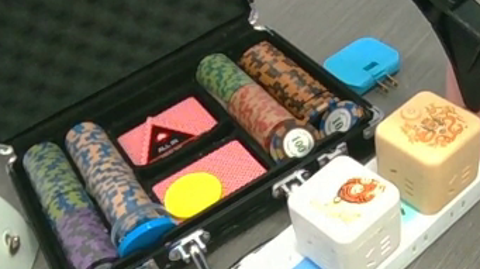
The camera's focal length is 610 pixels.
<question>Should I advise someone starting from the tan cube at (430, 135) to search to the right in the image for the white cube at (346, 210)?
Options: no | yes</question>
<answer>no</answer>
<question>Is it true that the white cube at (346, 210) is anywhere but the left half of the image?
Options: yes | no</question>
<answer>yes</answer>
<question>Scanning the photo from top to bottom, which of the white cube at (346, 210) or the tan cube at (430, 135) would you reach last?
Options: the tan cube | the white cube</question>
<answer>the white cube</answer>
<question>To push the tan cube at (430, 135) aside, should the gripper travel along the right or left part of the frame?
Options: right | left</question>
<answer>right</answer>
